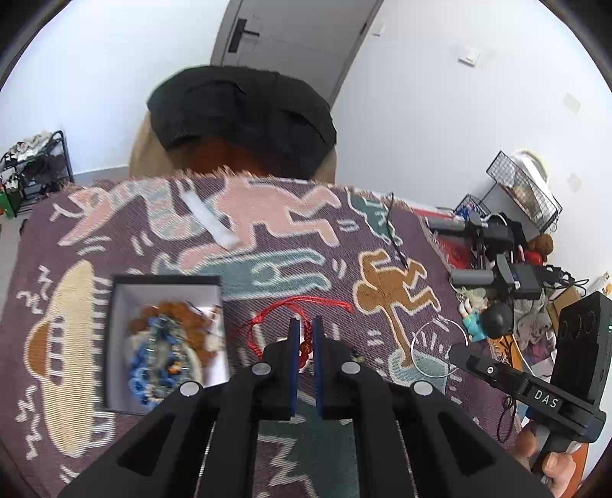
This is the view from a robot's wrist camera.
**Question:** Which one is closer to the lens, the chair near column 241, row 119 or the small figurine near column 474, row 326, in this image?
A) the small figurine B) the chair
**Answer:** A

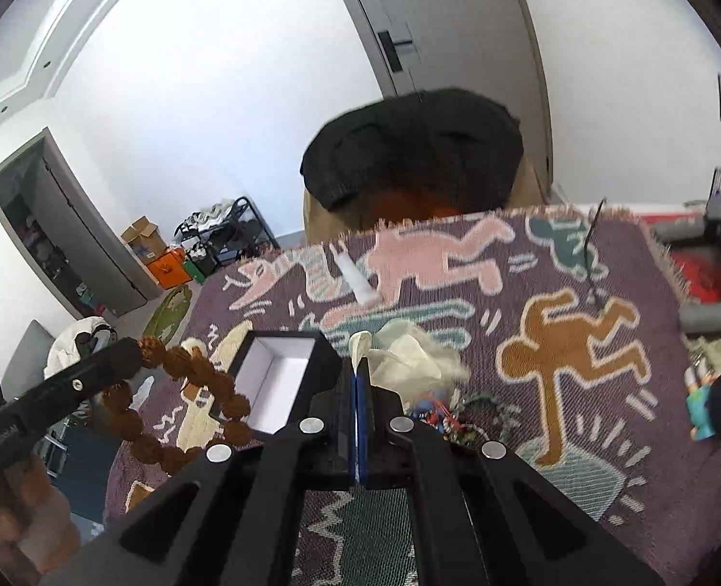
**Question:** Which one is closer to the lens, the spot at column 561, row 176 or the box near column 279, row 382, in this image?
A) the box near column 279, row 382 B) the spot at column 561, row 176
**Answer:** A

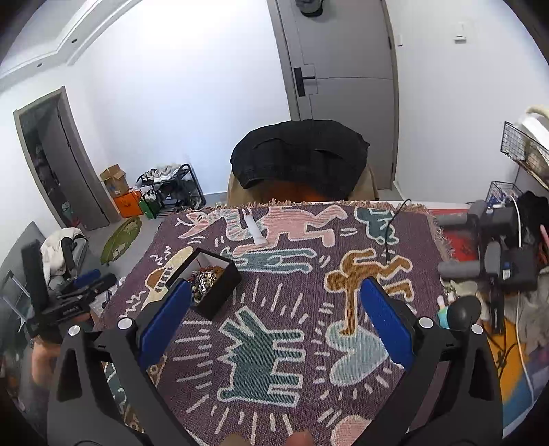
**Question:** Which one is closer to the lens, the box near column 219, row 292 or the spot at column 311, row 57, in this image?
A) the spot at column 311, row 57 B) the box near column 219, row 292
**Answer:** B

